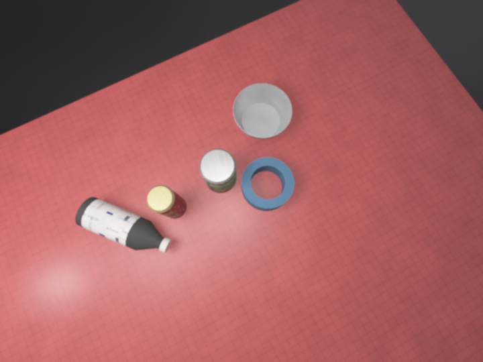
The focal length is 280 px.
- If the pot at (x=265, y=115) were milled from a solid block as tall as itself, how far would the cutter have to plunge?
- 6 centimetres.
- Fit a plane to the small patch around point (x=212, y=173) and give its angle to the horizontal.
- 0 degrees.
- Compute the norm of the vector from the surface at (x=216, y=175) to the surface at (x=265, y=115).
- 24 centimetres.
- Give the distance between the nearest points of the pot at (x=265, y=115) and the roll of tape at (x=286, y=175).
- 4 centimetres.
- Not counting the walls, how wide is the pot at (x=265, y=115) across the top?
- 13 centimetres.
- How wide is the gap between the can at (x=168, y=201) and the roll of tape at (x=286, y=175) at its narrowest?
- 13 centimetres.
